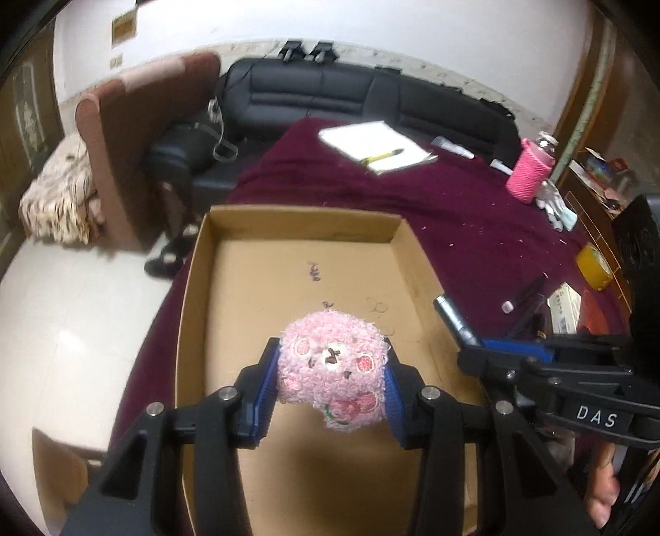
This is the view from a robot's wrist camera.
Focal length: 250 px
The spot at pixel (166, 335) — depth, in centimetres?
17.6
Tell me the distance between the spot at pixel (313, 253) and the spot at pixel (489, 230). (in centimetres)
29.5
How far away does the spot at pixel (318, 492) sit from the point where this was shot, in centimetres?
12.4
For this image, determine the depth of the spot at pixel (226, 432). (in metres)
0.058
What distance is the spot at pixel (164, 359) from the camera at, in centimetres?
16.3
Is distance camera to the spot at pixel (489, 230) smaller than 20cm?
no
